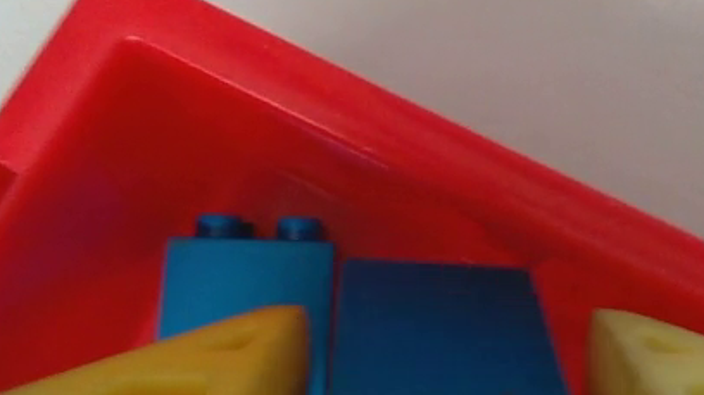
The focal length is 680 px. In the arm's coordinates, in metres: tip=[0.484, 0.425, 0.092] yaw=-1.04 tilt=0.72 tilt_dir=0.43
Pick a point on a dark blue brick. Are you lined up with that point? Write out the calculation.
Dark blue brick: pixel (444, 366)
Spot straight below the gripper: (449, 340)
Error right in the picture ≈ -0.002 m
Error up in the picture ≈ -0.003 m
Picture right, in the arm's axes = (cos(yaw), sin(yaw)) = (cos(-1.04), sin(-1.04)) = (0.506, -0.862)
Picture up, in the arm's axes = (-sin(yaw), cos(yaw)) = (0.862, 0.506)
Move = error right * picture right + error up * picture up = -0.002 * (0.506, -0.862) + (-0.003) * (0.862, 0.506) = (-0.004, 0.000) m
Goal = tip + move = (0.484, 0.425) + (-0.004, 0.000) = (0.480, 0.425) m
Distance to move = sqrt((-0.004)^2 + 0.000^2) = 0.004 m
Lined up (within 0.02 m)? 0.004 < 0.02, so yes
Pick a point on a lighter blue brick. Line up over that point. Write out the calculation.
Lighter blue brick: pixel (245, 280)
Spot straight below the gripper: (449, 340)
Error right in the picture ≈ -0.035 m
Error up in the picture ≈ 0.007 m
Picture right, in the arm's axes = (cos(yaw), sin(yaw)) = (cos(-1.04), sin(-1.04)) = (0.506, -0.862)
Picture up, in the arm's axes = (-sin(yaw), cos(yaw)) = (0.862, 0.506)
Move = error right * picture right + error up * picture up = -0.035 * (0.506, -0.862) + 0.007 * (0.862, 0.506) = (-0.012, 0.034) m
Goal = tip + move = (0.484, 0.425) + (-0.012, 0.034) = (0.472, 0.459) m
Distance to move = sqrt((-0.012)^2 + 0.034^2) = 0.036 m
Lined up to begin with (within 0.02 m)? 0.036 >= 0.02, so no
